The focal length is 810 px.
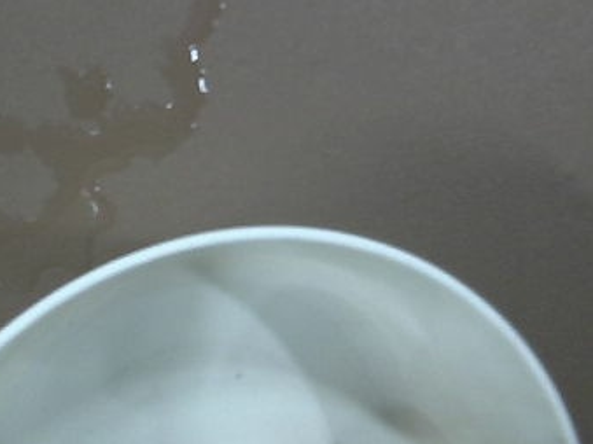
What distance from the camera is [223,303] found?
165 millimetres

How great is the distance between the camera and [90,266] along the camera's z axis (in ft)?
0.53

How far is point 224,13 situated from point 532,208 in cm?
8.3

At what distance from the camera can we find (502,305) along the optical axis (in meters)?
0.19

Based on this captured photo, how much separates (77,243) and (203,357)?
0.113ft

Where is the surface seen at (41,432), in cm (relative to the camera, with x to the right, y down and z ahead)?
(-4.9, 4.1, 15.8)

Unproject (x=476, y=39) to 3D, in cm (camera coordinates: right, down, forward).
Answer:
(3.9, -4.0, 17.9)

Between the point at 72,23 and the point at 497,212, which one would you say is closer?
the point at 72,23

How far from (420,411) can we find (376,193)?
46 millimetres

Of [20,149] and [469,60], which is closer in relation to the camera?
[20,149]

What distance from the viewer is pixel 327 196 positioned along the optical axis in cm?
17.3

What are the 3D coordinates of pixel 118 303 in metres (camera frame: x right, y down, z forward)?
(-0.035, 0.016, 0.158)

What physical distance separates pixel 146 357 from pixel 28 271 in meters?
0.03

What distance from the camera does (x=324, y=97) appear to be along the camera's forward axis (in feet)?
0.56

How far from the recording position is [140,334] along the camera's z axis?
0.16 metres

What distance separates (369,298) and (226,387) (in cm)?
3.6

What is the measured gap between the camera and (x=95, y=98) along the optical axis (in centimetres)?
15.5

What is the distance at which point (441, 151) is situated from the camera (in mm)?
180

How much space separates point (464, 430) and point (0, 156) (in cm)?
10.5

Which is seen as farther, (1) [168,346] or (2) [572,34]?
(2) [572,34]

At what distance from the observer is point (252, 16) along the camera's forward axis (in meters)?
0.16
